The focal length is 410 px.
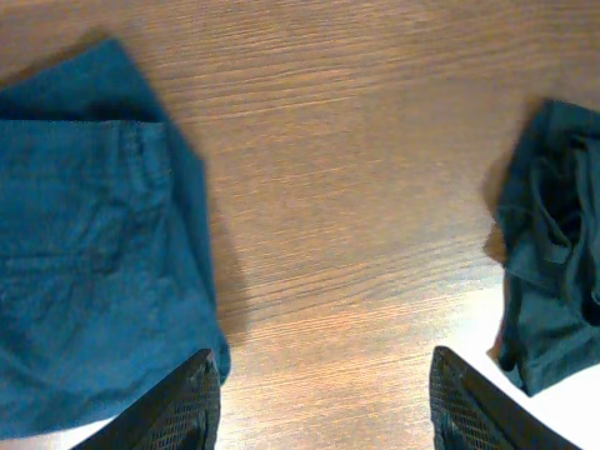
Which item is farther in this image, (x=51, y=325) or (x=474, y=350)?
(x=474, y=350)

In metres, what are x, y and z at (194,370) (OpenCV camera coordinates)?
(-0.021, 0.029, 0.081)

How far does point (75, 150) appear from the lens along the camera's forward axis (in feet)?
0.961

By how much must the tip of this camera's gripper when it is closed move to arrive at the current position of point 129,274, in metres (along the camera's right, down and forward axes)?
(-0.128, 0.002, 0.205)

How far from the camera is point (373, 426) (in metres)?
0.372

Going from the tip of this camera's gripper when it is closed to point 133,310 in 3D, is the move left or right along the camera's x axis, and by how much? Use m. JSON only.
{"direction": "left", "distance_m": 0.127}

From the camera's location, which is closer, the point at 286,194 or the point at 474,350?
the point at 286,194

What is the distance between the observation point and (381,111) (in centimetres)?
31.9

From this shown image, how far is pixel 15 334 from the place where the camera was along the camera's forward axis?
31.6cm

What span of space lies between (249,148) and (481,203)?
0.647 feet

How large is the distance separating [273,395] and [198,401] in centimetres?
30.8

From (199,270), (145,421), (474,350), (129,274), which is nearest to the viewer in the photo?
(145,421)

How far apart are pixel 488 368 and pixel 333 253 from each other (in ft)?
0.594

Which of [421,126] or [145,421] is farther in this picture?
[421,126]

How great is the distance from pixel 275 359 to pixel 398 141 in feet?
0.703

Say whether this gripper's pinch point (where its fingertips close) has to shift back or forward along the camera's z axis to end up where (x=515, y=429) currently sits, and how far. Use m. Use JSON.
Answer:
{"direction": "back", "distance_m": 0.038}

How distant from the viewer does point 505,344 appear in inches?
13.90

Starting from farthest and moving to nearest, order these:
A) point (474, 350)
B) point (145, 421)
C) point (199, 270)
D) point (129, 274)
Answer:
point (474, 350), point (199, 270), point (129, 274), point (145, 421)

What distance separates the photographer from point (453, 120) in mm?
319

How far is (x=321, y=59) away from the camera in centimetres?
31.2

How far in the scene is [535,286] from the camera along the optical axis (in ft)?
1.099

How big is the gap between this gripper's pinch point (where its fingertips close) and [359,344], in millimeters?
275

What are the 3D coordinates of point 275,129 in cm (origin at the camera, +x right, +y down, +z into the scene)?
(-1.8, -7.5, 32.3)

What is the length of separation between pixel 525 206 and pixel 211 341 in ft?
0.911

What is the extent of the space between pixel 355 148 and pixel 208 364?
26.1cm

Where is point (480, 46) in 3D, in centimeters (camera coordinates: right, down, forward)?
(14.2, -14.0, 30.8)

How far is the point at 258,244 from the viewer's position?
0.340m
